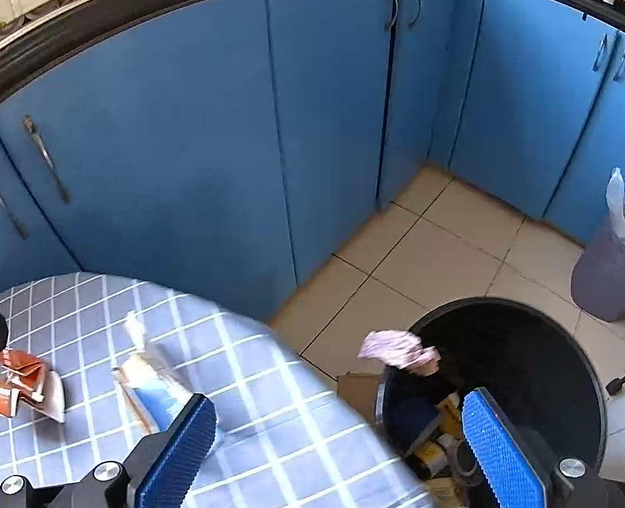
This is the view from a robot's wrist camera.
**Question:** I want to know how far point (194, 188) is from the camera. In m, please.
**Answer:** 0.50 m

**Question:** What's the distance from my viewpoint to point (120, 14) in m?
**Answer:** 0.28 m

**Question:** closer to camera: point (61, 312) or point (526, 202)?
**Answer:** Point (61, 312)

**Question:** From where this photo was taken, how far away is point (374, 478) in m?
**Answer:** 0.16 m

